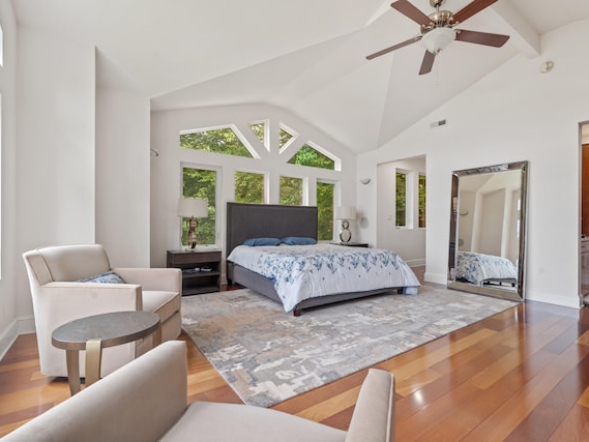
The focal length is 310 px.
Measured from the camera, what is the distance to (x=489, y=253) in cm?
466

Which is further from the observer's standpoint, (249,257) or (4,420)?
(249,257)

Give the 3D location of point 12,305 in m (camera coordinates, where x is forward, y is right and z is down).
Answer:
(2.83, -2.54, 0.77)

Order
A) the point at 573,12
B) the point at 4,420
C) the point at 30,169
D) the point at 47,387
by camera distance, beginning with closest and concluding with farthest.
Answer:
the point at 4,420 → the point at 47,387 → the point at 30,169 → the point at 573,12

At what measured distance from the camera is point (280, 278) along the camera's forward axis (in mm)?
3610

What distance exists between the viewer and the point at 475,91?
4892mm

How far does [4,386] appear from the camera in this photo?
1.98m

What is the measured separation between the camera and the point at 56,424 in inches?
25.0

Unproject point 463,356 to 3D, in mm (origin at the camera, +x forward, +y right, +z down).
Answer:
(2396, 1334, 1071)

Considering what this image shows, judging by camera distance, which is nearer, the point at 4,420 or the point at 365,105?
the point at 4,420

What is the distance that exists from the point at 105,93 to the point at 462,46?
15.4 feet

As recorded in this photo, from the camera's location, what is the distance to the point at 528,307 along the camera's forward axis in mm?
3816

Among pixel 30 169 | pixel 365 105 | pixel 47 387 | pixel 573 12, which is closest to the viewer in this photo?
pixel 47 387

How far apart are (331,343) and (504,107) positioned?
441cm

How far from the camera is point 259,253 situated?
14.0ft

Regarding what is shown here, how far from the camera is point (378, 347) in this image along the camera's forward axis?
2.57m

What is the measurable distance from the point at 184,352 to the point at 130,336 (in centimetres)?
61

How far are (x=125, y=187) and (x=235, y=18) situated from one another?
2347 millimetres

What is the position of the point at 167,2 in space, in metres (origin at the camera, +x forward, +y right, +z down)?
(2.73, -1.12, -1.92)

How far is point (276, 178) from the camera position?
19.3ft

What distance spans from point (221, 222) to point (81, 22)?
3.13m

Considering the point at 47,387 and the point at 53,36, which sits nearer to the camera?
the point at 47,387

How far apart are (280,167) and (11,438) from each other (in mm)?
5527
